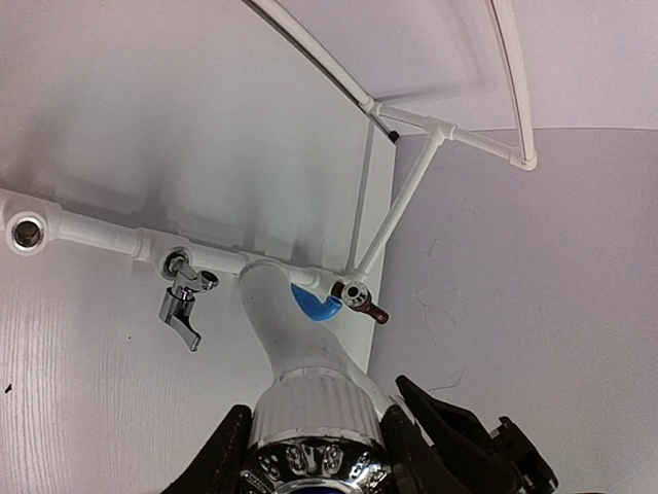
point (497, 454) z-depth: 5 inches
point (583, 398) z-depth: 21 inches
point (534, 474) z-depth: 5 inches
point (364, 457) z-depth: 3 inches
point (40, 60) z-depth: 9 inches
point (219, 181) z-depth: 17 inches
